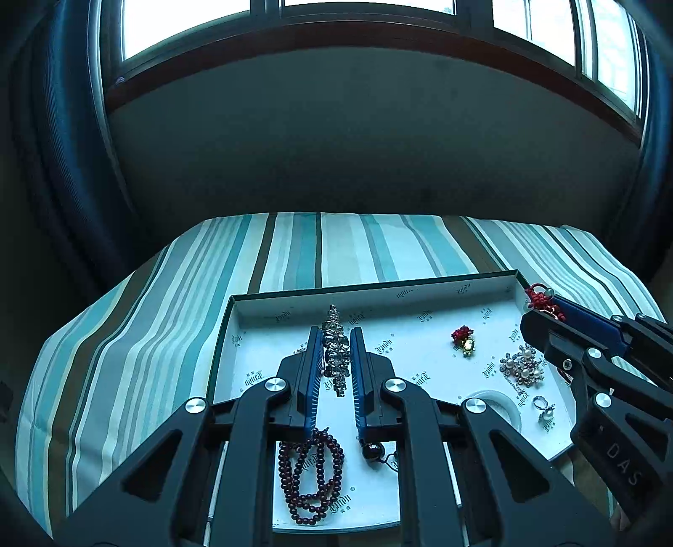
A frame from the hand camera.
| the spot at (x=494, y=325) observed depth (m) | 0.247 |
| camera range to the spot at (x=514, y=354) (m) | 0.205 |
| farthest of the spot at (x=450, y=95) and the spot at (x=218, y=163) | spot at (x=218, y=163) |
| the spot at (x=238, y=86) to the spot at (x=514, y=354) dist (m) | 0.715 |
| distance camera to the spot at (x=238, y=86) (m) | 0.464 |
